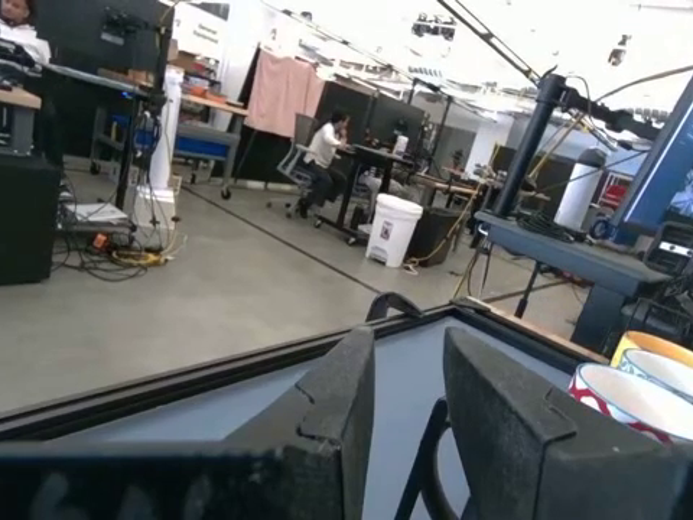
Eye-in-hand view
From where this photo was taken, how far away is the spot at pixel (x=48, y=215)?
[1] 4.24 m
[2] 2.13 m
2
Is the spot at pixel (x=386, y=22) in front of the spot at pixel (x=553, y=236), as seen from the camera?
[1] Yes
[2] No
2
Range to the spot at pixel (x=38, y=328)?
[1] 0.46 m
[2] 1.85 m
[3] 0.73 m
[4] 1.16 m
2
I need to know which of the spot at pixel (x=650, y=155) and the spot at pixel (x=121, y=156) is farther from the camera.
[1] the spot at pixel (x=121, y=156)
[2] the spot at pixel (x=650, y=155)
1
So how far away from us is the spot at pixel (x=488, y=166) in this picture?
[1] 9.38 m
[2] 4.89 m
2
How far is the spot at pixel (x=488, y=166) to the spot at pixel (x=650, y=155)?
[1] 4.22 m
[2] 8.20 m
1
